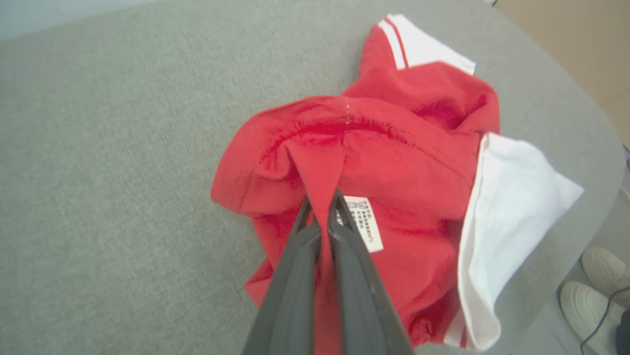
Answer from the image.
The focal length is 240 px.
**Question:** The point at (361, 90) and the garment @ (393, 147): which one is nearer to the camera?
**Answer:** The garment @ (393, 147), I think.

**Question:** How far away from the viewer does the point at (330, 26) sit?
**Answer:** Its depth is about 0.252 m.

**Question:** What depth does the camera see the point at (537, 189) at?
**Answer:** Roughly 0.158 m from the viewpoint.

**Question:** Compute the depth of the point at (88, 260) in camera coordinates.
**Answer:** It's about 0.135 m away.

**Question:** Compute the depth of the point at (453, 259) in camera coordinates.
**Answer:** That's 0.137 m.

